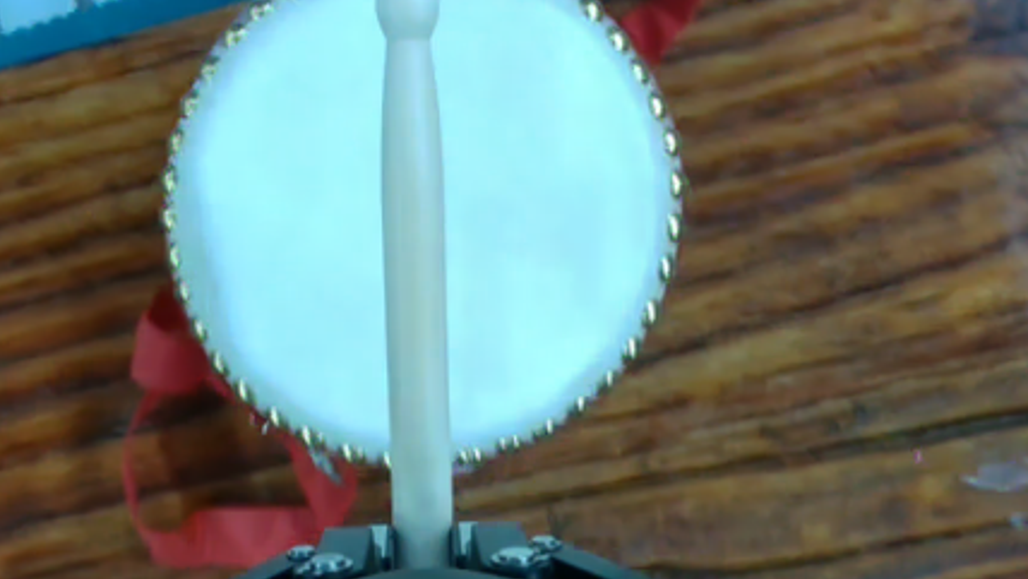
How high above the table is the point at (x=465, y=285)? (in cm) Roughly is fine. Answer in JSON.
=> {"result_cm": 12}
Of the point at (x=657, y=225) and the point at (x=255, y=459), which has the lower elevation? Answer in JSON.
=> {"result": "point at (x=255, y=459)"}
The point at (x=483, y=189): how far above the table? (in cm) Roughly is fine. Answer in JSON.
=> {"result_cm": 12}
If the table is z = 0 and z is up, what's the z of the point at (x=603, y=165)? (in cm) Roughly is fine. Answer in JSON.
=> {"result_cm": 12}
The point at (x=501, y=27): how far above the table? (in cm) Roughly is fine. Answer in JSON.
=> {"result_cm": 12}
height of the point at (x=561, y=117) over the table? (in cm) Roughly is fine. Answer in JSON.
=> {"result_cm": 12}
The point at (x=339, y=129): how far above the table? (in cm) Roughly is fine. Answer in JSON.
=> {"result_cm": 12}
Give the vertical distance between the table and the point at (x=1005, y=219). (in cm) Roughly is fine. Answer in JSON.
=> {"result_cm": 0}
